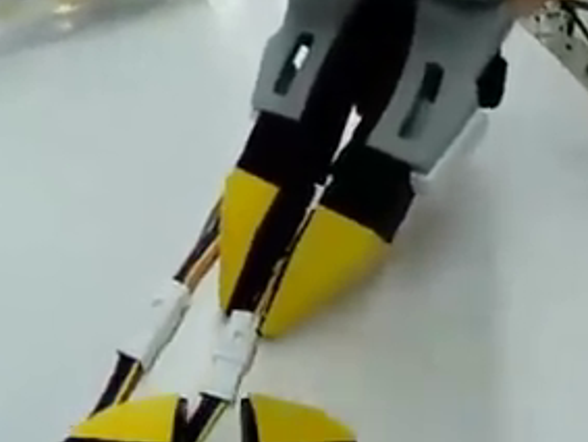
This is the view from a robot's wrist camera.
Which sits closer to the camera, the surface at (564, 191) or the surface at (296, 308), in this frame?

The surface at (296, 308)

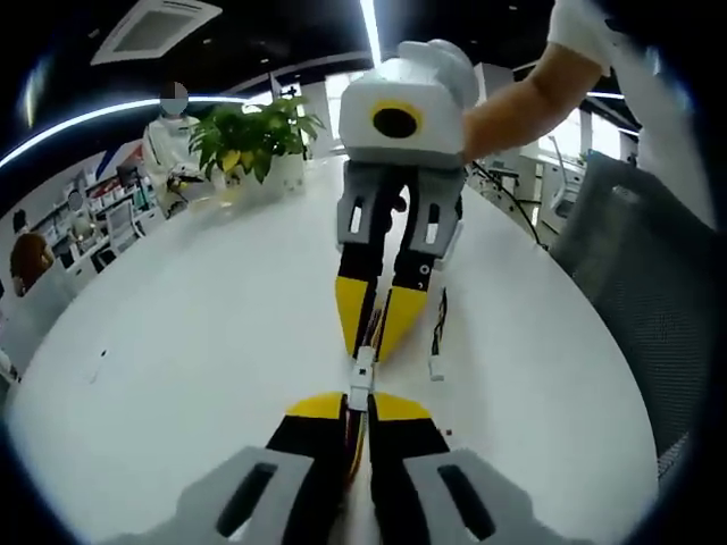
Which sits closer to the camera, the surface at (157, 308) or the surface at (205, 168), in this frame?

The surface at (157, 308)

